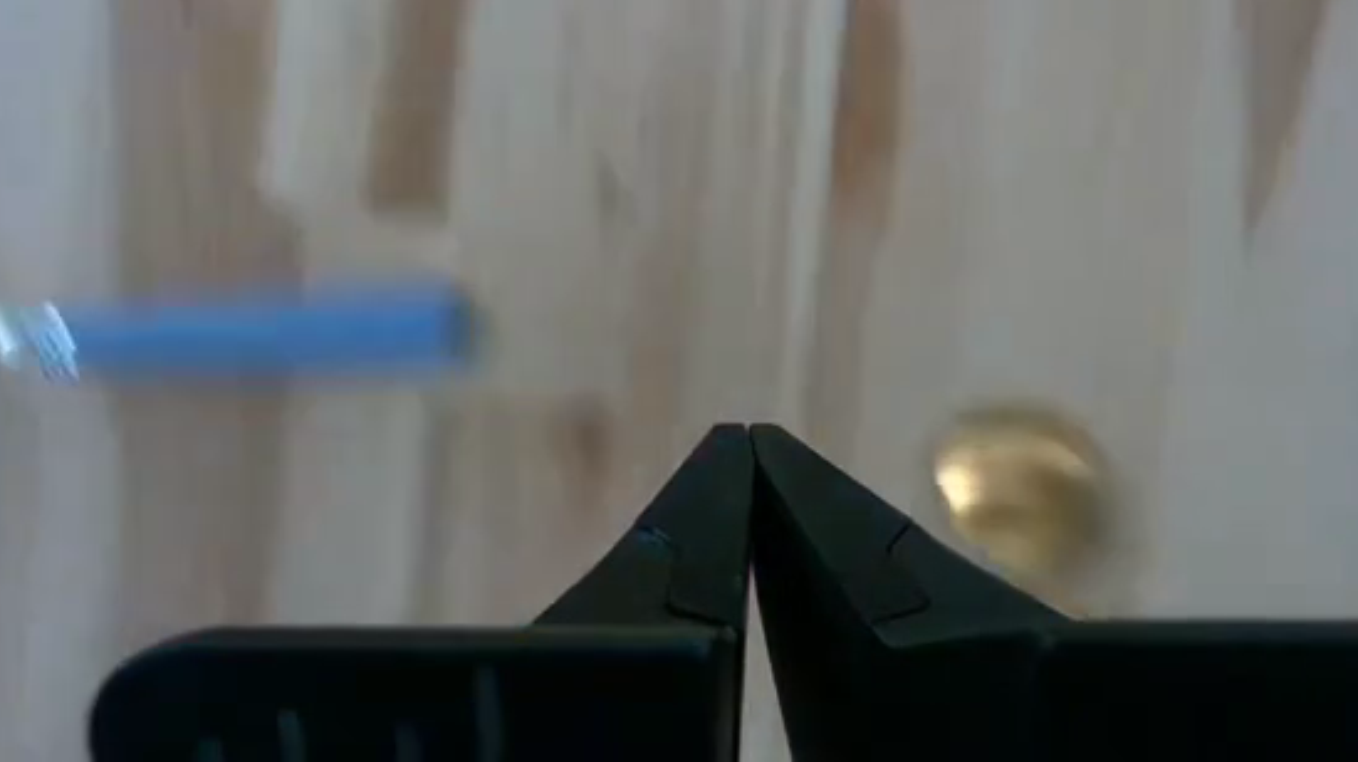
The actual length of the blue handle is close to 4 in.
